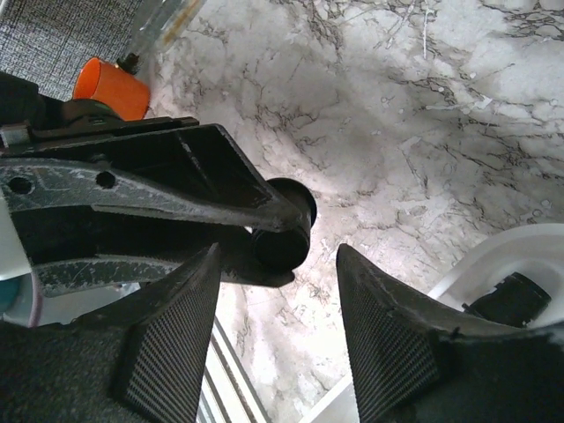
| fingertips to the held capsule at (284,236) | 1.1 cm |
